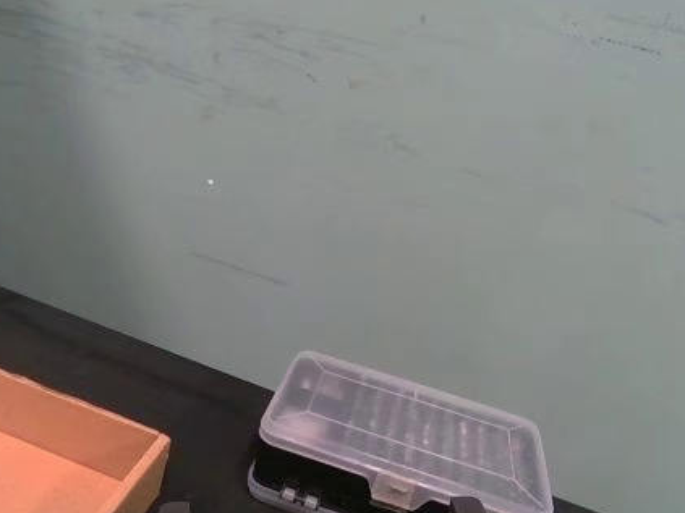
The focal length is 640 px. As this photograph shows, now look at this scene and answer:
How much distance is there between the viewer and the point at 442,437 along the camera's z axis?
0.366m

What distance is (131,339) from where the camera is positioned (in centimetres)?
44.6

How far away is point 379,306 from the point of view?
0.690 metres

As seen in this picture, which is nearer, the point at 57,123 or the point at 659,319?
the point at 659,319

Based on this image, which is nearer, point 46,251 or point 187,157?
point 187,157

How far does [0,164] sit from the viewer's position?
0.754m

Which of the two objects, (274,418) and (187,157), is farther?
(187,157)

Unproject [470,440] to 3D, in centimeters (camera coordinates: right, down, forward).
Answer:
(7.3, 10.6, 36.9)

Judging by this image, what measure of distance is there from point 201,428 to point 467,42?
16.06 inches

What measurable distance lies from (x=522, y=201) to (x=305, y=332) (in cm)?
27.1

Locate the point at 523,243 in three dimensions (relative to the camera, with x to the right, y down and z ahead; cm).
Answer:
(17.1, -1.1, 63.2)

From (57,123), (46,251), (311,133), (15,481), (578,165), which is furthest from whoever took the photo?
(46,251)

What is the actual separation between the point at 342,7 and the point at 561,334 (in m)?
0.378

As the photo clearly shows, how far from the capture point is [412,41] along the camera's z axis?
599 mm

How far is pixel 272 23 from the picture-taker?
62.3cm

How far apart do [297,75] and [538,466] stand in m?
0.430

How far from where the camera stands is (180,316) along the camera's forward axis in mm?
759

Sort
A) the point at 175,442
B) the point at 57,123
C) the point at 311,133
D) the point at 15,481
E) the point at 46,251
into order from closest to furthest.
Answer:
the point at 15,481
the point at 175,442
the point at 311,133
the point at 57,123
the point at 46,251

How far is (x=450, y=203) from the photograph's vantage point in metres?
0.636

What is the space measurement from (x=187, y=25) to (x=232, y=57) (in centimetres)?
5.8

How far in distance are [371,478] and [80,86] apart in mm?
568

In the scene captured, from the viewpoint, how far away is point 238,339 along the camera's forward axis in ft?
2.458

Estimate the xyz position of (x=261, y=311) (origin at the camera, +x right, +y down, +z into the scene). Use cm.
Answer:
(-9.4, 6.4, 72.8)
